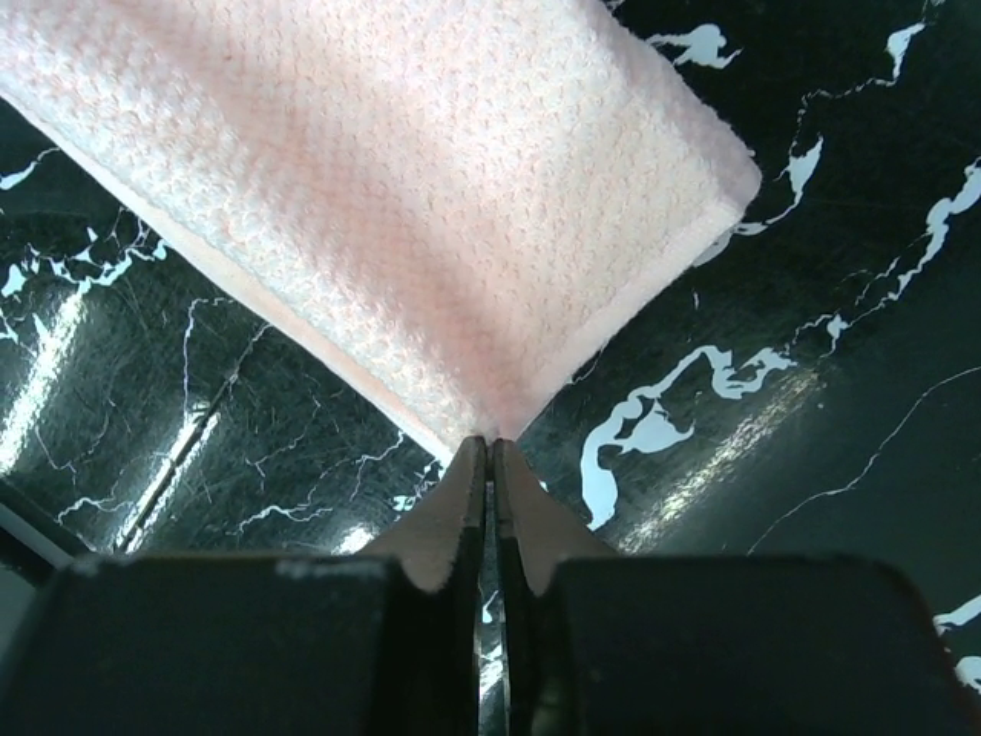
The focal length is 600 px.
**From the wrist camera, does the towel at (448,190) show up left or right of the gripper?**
Left

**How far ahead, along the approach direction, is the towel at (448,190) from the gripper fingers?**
About 0.055 m

